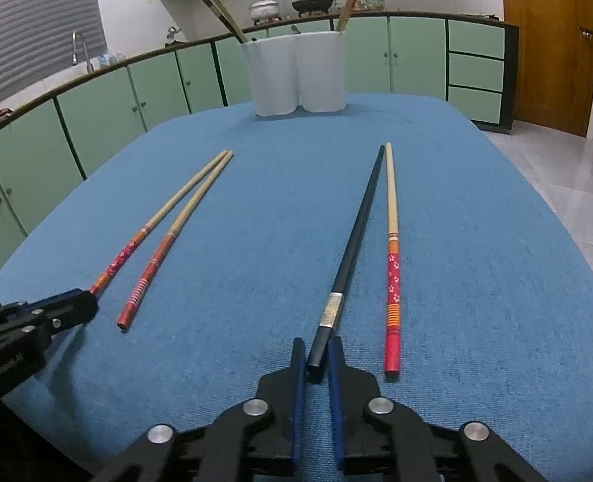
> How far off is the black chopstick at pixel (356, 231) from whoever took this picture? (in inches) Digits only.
7.2
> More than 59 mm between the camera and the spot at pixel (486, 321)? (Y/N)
Y.
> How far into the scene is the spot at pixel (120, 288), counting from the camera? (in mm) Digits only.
181
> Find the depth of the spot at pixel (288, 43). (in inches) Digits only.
14.7
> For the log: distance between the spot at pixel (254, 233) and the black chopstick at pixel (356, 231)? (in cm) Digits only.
6.6
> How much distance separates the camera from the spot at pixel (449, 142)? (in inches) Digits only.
11.6
